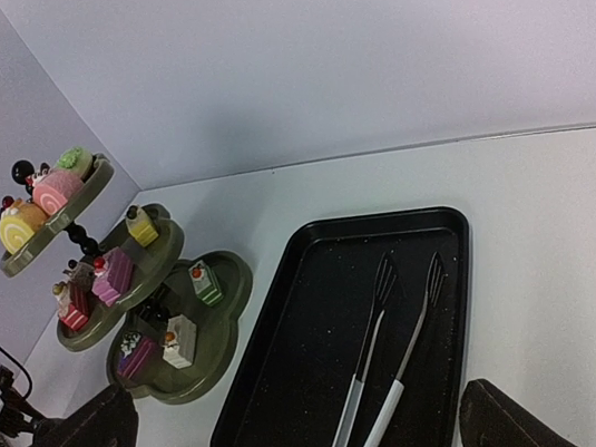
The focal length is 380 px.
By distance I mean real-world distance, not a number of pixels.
* **line length pixel 567,237 to pixel 321,96:** 424 millimetres
* **depth to pixel 567,237:** 349 millimetres
* **distance from camera to pixel 57,349:** 663 millimetres
* **farther from camera (pixel 248,340 vs pixel 458,118):** pixel 458,118
* **pixel 25,149 observed depth:** 727 millimetres
* **distance from camera to pixel 459,28:** 435 millimetres
* **pixel 458,118 to pixel 25,149 dist:** 904 millimetres
